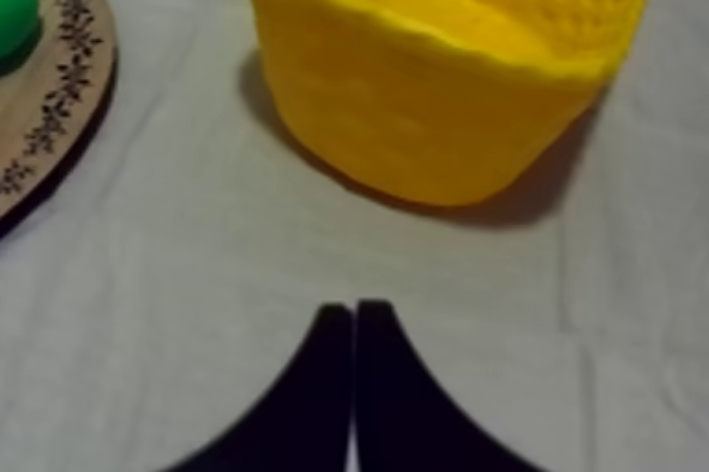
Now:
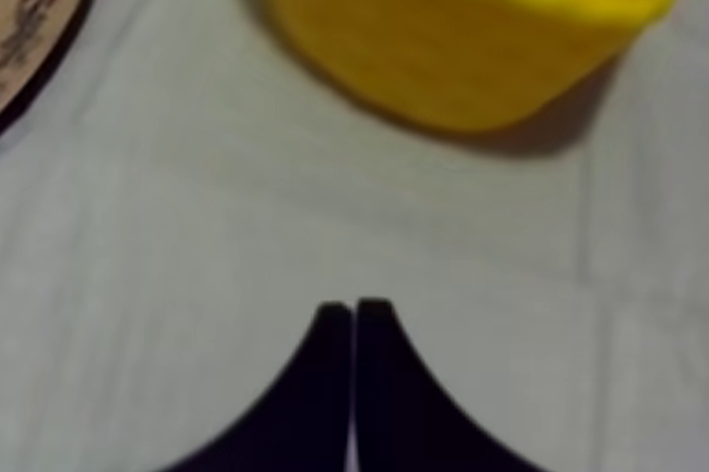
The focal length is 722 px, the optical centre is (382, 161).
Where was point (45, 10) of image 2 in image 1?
[68, 107]
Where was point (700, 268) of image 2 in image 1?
[676, 314]
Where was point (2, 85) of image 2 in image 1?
[31, 170]
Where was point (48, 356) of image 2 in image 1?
[77, 406]
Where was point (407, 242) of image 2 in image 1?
[403, 302]
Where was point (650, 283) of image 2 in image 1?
[630, 328]
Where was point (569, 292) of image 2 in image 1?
[555, 339]
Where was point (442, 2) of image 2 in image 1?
[422, 79]
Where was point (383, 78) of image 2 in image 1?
[374, 157]
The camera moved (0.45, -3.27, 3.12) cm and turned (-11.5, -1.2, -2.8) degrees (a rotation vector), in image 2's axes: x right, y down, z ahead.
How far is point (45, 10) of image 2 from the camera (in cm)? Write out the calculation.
In image 1: (68, 107)
Lens distortion: too large to triangulate
Depth ≈ 29.1 cm
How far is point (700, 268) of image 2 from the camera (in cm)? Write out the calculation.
In image 1: (676, 314)
Lens distortion: too large to triangulate
Depth ≈ 30.4 cm
